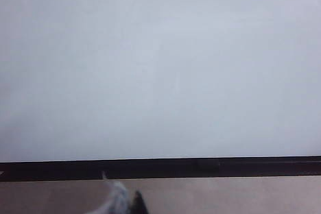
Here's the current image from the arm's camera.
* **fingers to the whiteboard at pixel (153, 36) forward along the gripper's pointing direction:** 0.317 metres
